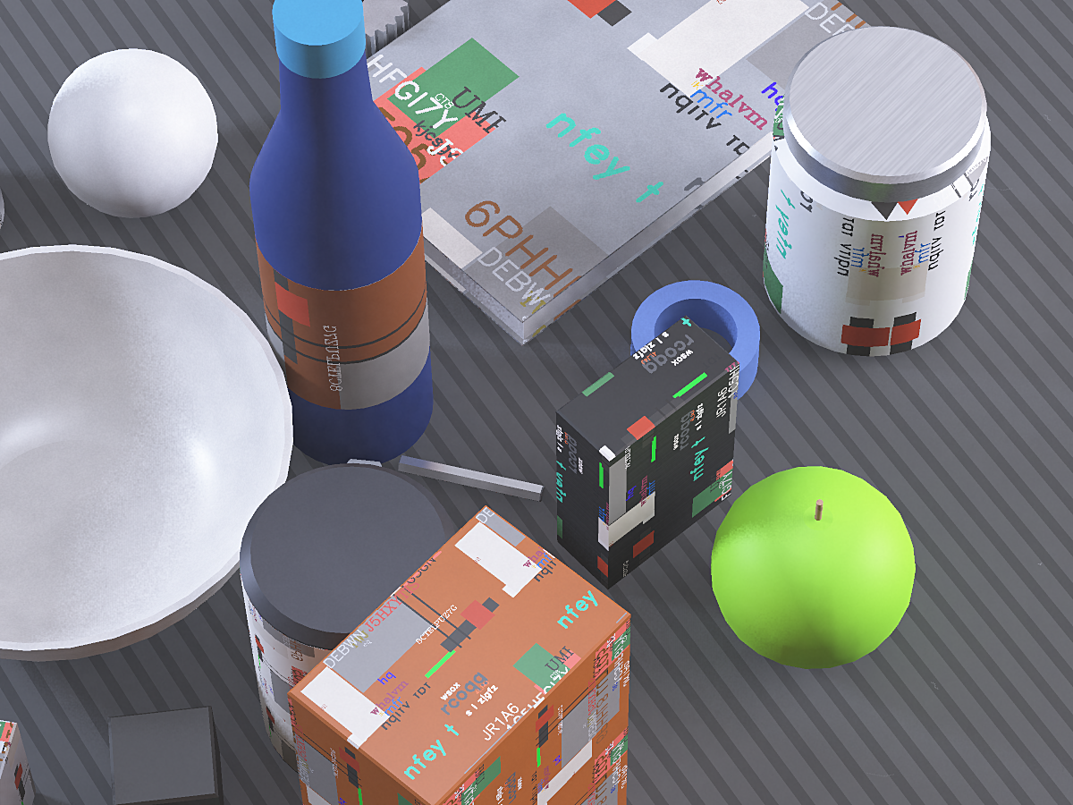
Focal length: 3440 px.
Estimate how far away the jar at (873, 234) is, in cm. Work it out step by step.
Actual size ≈ 12.9 cm
Edge pixels: (865, 355), (889, 26)
Apparent size = √((889 - 865)² + (355 - 26)²) = 330 px
Depth = focal length · actual size / apparent size = 3440 · 12.9 / 330 = 134.5 cm
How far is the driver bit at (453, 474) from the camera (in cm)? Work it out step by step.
Actual size ≈ 5.6 cm
Edge pixels: (399, 463), (543, 494)
Apparent size = √((543 - 399)² + (494 - 463)²) = 147 px
Depth = focal length · actual size / apparent size = 3440 · 5.6 / 147 = 131.0 cm
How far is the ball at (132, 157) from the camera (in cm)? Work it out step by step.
Actual size ≈ 6.6 cm
Edge pixels: (132, 48), (132, 217)
Apparent size = 217 - 48 = 169 px
Depth = focal length · actual size / apparent size = 3440 · 6.6 / 169 = 134.3 cm
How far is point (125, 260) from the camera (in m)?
1.29
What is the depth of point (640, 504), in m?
1.25
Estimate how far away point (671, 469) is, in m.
1.25
